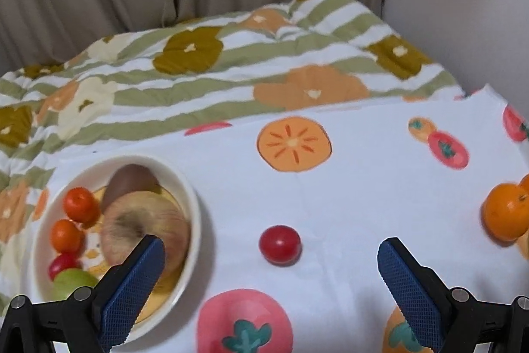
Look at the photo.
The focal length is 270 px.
Question: Estimate the true distance between the loose cherry tomato @ [279, 245] and the striped flowered quilt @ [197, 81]. Report lengths in centimetres. Round it. Answer in JSON.
Answer: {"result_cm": 64}

Question: Looking at this photo, what's the depth of the cream bowl? Report lengths in centimetres. Round it. Answer in JSON.
Answer: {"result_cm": 21}

Question: which is deeper the apple or the brown fruit
Answer in JSON.
Answer: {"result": "brown fruit"}

Question: Not the length, the width: how wide is the loose cherry tomato? Report lengths in centimetres. Round it. Answer in JSON.
Answer: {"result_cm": 3}

Question: At what distance from the camera does the striped flowered quilt appear? Report lengths in centimetres. Round it. Answer in JSON.
Answer: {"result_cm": 71}

Question: How far off is the apple @ [145, 227] from the cream bowl @ [193, 201]? Report lengths in centimetres. Round it. Answer in JSON.
Answer: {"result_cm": 5}

